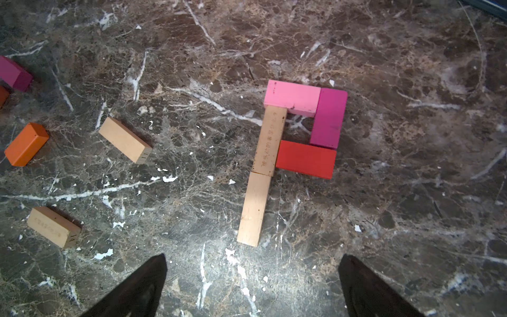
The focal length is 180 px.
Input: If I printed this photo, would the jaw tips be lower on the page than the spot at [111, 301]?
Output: no
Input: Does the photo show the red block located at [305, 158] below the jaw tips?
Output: no
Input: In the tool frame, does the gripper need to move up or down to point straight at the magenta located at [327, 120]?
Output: up
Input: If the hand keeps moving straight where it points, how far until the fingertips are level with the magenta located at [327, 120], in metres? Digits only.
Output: 0.132
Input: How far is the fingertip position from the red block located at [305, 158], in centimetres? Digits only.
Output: 12.8
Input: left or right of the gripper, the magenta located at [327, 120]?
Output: right
